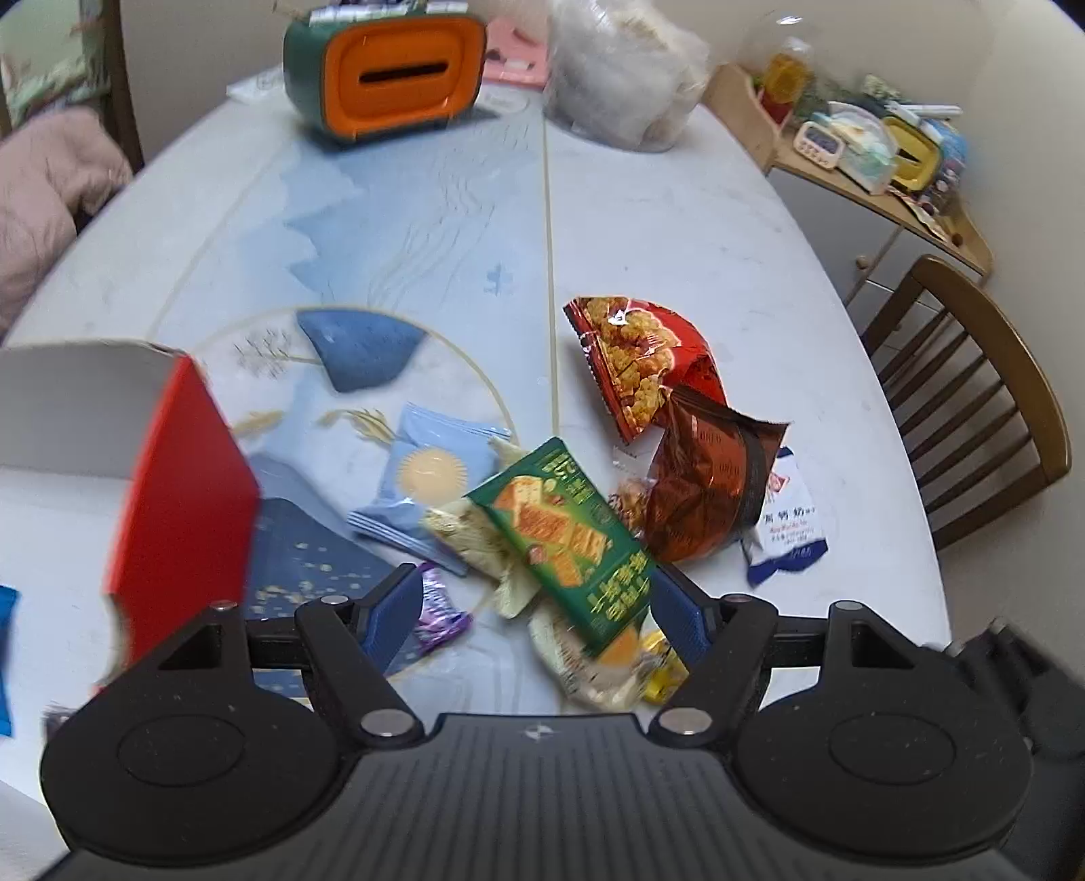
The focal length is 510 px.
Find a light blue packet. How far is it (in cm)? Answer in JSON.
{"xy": [428, 475], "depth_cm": 24.8}
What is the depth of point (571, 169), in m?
0.478
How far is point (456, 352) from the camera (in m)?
0.315
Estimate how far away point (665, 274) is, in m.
0.402
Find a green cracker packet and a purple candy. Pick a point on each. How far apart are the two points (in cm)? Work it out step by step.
Green cracker packet: pixel (570, 536), depth: about 20.4 cm
Purple candy: pixel (438, 607), depth: about 22.2 cm
Offset across the image: about 6.9 cm
Depth offset = 22.2 - 20.4 = 1.8 cm
Distance = sqrt(offset across the image^2 + depth offset^2) = sqrt(6.9^2 + 1.8^2) = 7.1 cm
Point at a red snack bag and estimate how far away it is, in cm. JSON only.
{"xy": [633, 358], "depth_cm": 26.7}
